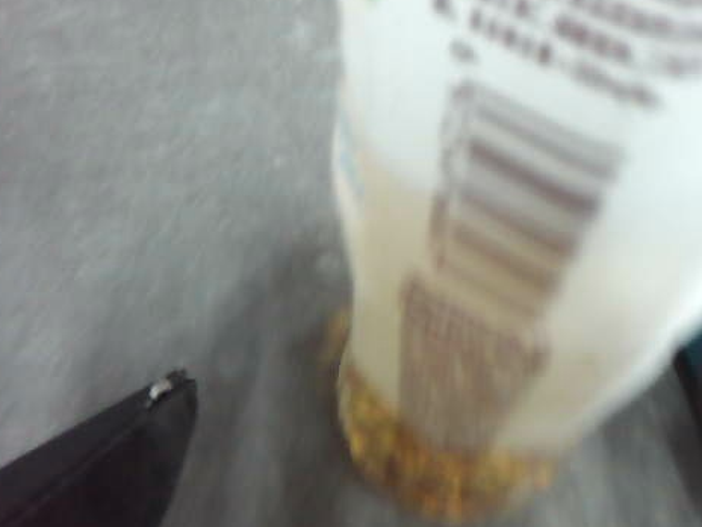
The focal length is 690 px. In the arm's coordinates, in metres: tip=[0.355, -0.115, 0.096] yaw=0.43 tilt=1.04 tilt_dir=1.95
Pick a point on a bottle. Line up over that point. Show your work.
Bottle: at (545, 159)
Going straight down, the gripper lands at: (453, 385)
Error right in the image: about 0.004 m
Error up in the image: about -0.003 m
Image right, in the arm's axes = (cos(yaw), sin(yaw)) = (cos(0.43), sin(0.43)) = (0.909, 0.417)
Image up, in the arm's axes = (-sin(yaw), cos(yaw)) = (-0.417, 0.909)
Move = error right * image right + error up * image up = 0.004 * (0.909, 0.417) + (-0.003) * (-0.417, 0.909) = (0.005, -0.001) m
Goal = tip + move = (0.355, -0.115) + (0.005, -0.001) = (0.360, -0.116) m
Length of the move = sqrt(0.005^2 + (-0.001)^2) = 0.005 m
Already lined up (within 0.02 m)? 0.005 < 0.02, so yes
